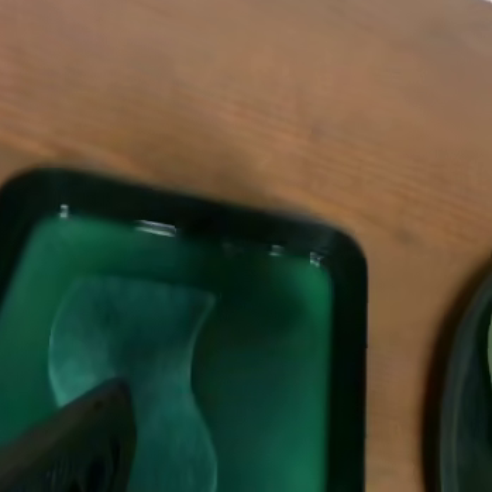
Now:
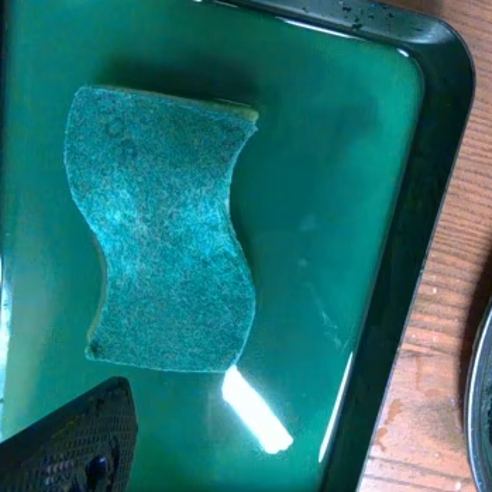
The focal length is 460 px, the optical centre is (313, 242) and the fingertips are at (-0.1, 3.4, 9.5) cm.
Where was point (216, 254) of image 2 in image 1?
[179, 415]
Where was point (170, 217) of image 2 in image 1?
[141, 377]
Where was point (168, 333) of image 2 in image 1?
out of view
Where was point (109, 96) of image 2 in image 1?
[101, 281]
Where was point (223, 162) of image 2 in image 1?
[187, 331]
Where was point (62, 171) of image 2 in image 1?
[45, 346]
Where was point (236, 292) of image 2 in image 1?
[197, 454]
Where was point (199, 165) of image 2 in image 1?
[168, 332]
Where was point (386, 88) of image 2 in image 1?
[307, 286]
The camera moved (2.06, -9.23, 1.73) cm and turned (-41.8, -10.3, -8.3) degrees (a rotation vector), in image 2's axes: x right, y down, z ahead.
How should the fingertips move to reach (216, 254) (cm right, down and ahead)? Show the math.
Same point in image 1: (179, 415)
Lens distortion: small
With the camera's turn undone = (179, 415) rotated by (41.8, 10.3, 8.3) degrees = (269, 49)
Parallax in y = 49 - 254 = -205 px
Pixels from centre = 49 - 242 = -193 px
Depth = (focal length · move down - pixels from centre · move ahead) / parallax = (460 · (-9.23) - (-193) · 1.73) / (-205) = (-4245.8 - (-333.89)) / (-205) = -3911.91 / (-205) = 19.1 cm
Right of the camera = (x - centre x) · depth / focal length = (216 - 313) · 19.1 / 460 = -4.0 cm
Down from the camera = (y - centre y) · depth / focal length = (254 - 242) · 19.1 / 460 = 0.5 cm
Offset = (right, down, depth) - fingertips = (-4.0, 0.5, 19.1) - (-0.1, 3.4, 9.5) = (-3.9, -2.9, 9.6) cm
Between the fingers? no
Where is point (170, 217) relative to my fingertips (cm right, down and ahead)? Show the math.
Same point in image 1: (141, 377)
Lens distortion: small
With the camera's turn undone = (141, 377) rotated by (41.8, 10.3, 8.3) degrees = (232, 3)
Parallax in y = 3 - 217 = -214 px
Pixels from centre = 3 - 242 = -239 px
Depth = (focal length · move down - pixels from centre · move ahead) / parallax = (460 · (-9.23) - (-239) · 1.73) / (-214) = (-4245.8 - (-413.47)) / (-214) = -3832.33 / (-214) = 17.9 cm
Right of the camera = (x - centre x) · depth / focal length = (170 - 313) · 17.9 / 460 = -5.6 cm
Down from the camera = (y - centre y) · depth / focal length = (217 - 242) · 17.9 / 460 = -1.0 cm
Offset = (right, down, depth) - fingertips = (-5.6, -1.0, 17.9) - (-0.1, 3.4, 9.5) = (-5.5, -4.4, 8.4) cm
Between the fingers? no
